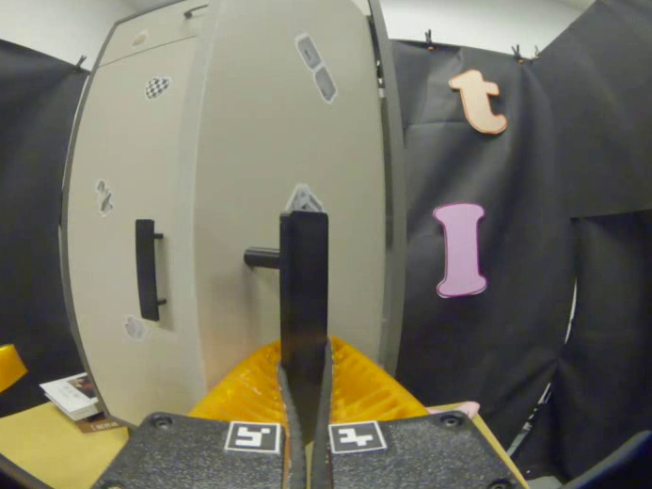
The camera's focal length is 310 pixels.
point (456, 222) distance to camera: 34 inches
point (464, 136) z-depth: 34 inches
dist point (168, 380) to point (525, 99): 54 inches
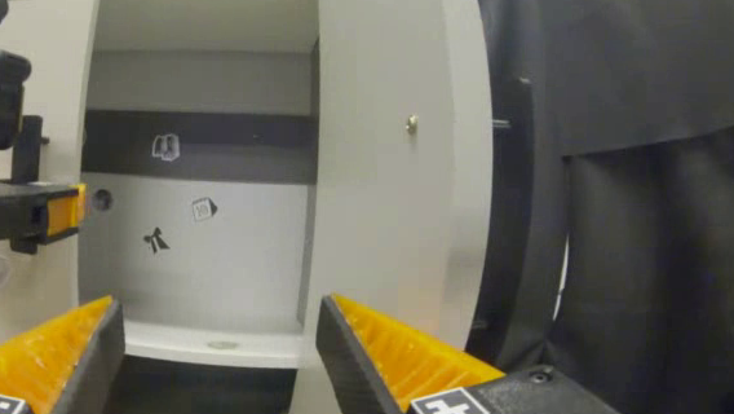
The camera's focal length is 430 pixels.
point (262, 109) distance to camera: 25 inches
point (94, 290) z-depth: 24 inches
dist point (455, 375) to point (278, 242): 24 inches
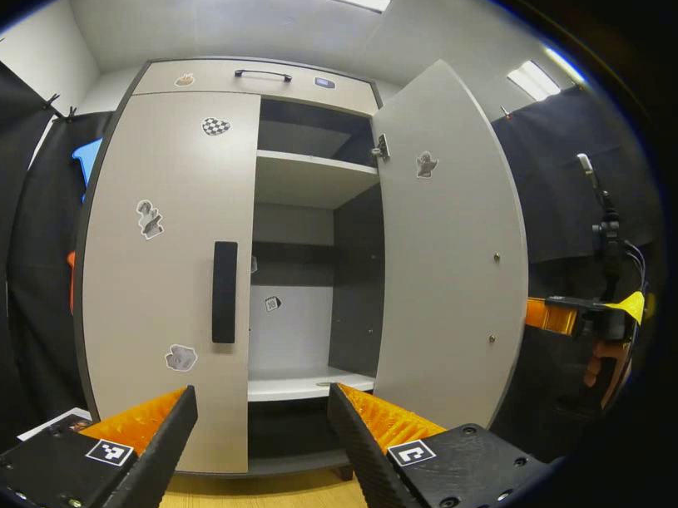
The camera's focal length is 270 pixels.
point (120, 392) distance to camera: 9 inches
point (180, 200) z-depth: 12 inches
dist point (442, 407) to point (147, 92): 30 inches
